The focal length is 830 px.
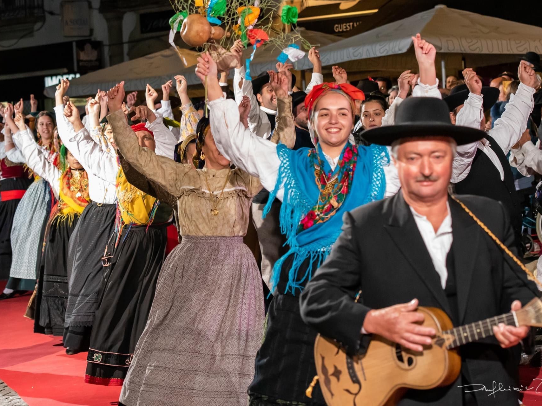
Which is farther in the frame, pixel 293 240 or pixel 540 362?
pixel 540 362

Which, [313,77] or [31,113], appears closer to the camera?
[313,77]

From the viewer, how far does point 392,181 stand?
3.75m

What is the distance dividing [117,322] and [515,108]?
3.14m

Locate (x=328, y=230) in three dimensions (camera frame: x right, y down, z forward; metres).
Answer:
(0.25, 0.12, 3.63)

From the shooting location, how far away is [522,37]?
30.8 feet

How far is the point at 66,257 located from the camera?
26.8ft

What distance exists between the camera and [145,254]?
611 centimetres

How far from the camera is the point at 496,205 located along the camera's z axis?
276 centimetres

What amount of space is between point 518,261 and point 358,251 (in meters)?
0.51

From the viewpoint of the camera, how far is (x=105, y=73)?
13.7 metres

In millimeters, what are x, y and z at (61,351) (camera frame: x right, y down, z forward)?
(-1898, 1344, 7554)

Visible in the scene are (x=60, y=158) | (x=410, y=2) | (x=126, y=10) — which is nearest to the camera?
(x=60, y=158)

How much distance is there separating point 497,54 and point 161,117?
5.47 meters

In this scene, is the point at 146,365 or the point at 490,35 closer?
the point at 146,365

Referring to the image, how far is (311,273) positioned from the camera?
362 centimetres

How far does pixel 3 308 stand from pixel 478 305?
27.5 feet

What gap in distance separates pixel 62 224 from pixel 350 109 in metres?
5.05

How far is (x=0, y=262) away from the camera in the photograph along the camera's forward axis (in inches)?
492

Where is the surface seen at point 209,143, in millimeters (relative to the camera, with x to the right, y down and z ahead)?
(-346, -338, 4682)

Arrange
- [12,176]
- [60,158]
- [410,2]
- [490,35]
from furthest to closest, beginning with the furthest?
[410,2] → [12,176] → [490,35] → [60,158]

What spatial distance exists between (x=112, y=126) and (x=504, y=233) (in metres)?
2.65

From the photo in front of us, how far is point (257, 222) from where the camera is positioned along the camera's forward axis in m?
5.45
